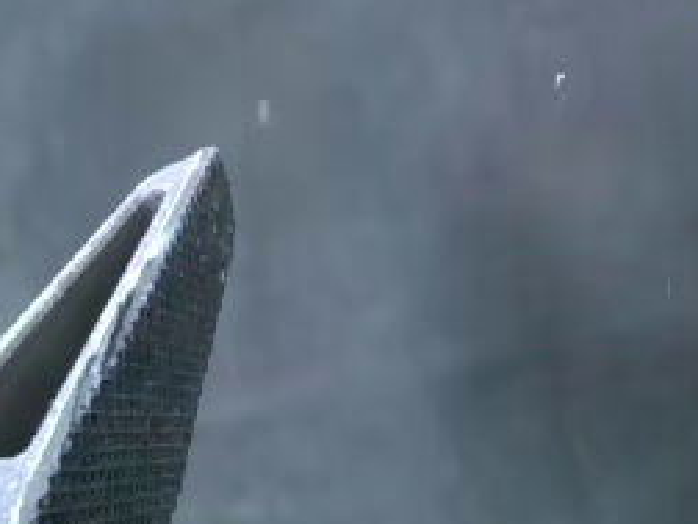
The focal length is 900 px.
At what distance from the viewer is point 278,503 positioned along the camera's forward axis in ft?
0.72

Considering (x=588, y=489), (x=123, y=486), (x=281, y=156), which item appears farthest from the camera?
(x=281, y=156)

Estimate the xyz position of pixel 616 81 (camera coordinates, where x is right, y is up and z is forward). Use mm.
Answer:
(74, 50, 239)

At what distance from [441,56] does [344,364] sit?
0.10m

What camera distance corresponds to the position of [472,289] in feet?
0.75

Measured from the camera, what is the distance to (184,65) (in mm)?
287

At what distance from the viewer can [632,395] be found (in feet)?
0.67

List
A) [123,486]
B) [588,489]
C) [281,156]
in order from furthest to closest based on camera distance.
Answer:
[281,156]
[588,489]
[123,486]

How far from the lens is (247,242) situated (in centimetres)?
25.3

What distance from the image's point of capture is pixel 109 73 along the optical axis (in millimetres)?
294

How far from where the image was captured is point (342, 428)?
0.733ft

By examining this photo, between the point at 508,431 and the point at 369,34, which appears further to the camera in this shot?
the point at 369,34

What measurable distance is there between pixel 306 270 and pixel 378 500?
6.4 cm

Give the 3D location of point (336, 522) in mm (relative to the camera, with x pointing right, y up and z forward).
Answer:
(-2, -60, 215)

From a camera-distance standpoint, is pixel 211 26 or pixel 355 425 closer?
pixel 355 425

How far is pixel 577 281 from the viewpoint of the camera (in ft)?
0.72

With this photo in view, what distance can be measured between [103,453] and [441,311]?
5.76 inches

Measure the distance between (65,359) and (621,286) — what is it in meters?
0.15

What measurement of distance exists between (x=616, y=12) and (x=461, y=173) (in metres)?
0.07

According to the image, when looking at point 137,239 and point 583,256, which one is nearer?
point 137,239

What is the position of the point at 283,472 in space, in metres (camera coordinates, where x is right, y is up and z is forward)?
(-0.014, -0.050, 0.223)

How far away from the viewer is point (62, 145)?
0.942ft
